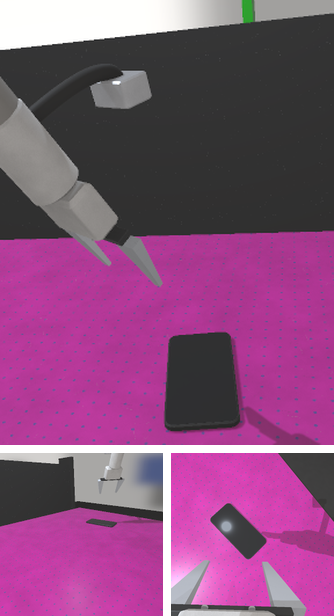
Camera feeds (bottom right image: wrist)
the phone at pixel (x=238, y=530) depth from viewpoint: 320 millimetres
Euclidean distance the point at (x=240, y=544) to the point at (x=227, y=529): 55 millimetres
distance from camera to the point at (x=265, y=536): 335 millimetres
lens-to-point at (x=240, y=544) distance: 315 millimetres
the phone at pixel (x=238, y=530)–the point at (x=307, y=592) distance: 253 millimetres
